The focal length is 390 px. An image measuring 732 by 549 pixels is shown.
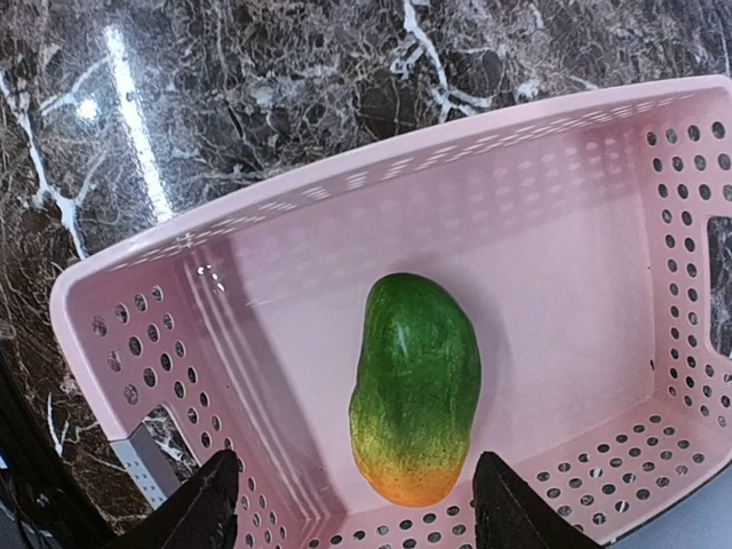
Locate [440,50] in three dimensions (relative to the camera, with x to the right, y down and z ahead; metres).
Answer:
(0.044, -0.114, 0.174)

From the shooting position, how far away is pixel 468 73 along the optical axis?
17.6 centimetres

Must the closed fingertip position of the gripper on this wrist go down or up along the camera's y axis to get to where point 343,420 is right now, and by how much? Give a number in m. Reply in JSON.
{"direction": "down", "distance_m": 0.029}

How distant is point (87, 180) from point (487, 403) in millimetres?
261

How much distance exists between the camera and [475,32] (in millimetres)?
171

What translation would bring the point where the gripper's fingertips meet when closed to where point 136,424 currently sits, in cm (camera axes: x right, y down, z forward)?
(-8.5, 0.6, 3.4)

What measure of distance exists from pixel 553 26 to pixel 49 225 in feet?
1.031

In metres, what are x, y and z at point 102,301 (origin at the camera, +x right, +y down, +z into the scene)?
(-0.097, 0.010, 0.129)

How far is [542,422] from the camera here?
0.212 metres

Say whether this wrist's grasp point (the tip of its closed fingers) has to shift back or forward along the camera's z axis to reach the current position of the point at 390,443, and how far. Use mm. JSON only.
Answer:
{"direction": "forward", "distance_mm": 63}

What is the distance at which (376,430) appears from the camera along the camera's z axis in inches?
6.27

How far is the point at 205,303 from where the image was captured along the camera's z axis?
0.193m

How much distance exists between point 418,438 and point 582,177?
6.23 inches

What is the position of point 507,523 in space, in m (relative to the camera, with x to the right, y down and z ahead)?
(0.033, 0.054, 0.069)

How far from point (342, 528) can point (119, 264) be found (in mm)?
202

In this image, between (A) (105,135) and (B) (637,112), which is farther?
(A) (105,135)

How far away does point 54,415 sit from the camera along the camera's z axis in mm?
210

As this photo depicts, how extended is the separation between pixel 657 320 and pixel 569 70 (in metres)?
0.163

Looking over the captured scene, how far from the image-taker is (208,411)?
18.1cm

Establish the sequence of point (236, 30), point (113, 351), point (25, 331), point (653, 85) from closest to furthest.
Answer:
point (653, 85), point (113, 351), point (236, 30), point (25, 331)

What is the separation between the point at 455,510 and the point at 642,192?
0.221 metres

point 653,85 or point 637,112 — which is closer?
point 653,85

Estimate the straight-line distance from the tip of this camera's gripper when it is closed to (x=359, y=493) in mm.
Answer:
152

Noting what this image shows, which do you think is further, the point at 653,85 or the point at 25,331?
the point at 25,331

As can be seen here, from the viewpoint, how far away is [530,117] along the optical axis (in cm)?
10.1

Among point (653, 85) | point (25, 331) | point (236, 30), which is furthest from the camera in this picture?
point (25, 331)

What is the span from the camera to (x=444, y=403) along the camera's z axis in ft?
0.495
